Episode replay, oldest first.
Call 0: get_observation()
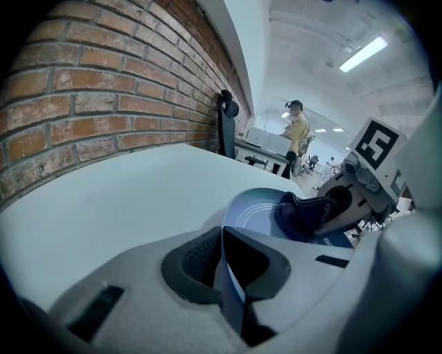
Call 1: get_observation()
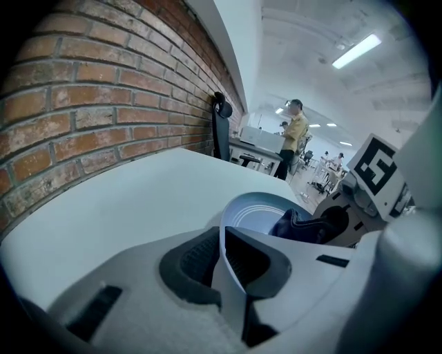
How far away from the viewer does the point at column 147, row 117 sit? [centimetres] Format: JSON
{"answer_cm": 30.3}
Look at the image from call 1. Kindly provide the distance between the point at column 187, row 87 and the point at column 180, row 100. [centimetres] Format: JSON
{"answer_cm": 8.9}
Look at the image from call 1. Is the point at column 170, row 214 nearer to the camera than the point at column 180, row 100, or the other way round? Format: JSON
{"answer": "point at column 170, row 214"}
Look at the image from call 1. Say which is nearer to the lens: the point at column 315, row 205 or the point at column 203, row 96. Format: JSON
{"answer": "point at column 203, row 96"}
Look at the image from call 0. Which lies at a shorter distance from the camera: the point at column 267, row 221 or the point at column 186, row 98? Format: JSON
{"answer": "point at column 267, row 221"}
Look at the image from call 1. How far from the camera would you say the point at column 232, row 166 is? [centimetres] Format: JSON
{"answer_cm": 47.2}
